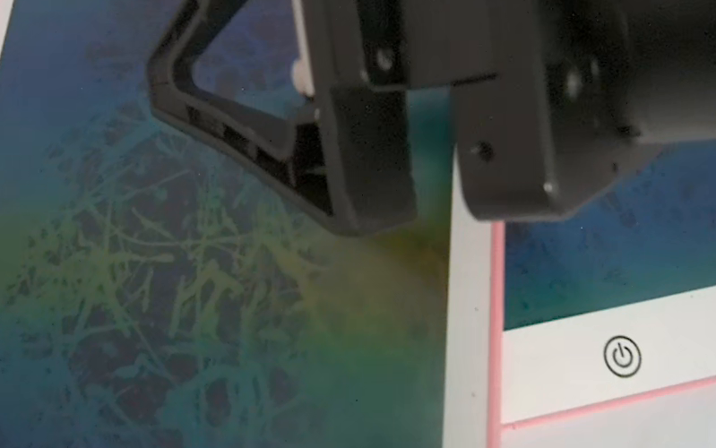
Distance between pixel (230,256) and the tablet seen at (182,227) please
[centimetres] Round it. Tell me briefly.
That's roughly 2 cm.
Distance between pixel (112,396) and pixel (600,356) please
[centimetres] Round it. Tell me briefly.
That's roughly 16 cm.
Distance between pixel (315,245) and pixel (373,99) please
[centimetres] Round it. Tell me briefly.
That's roughly 6 cm.
